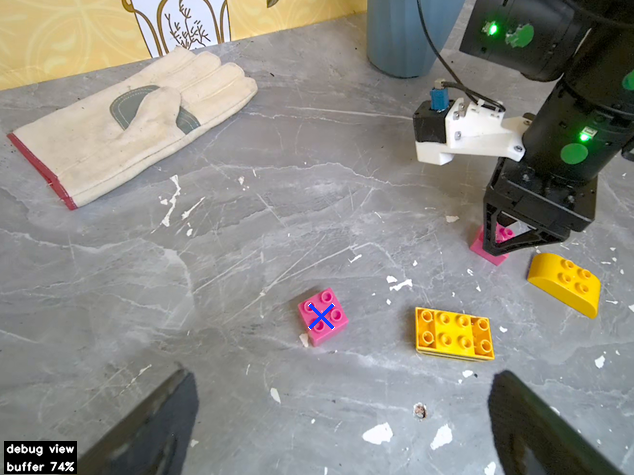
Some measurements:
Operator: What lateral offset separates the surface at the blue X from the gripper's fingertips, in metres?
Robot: 0.013 m left
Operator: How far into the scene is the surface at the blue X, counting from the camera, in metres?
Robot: 0.261 m
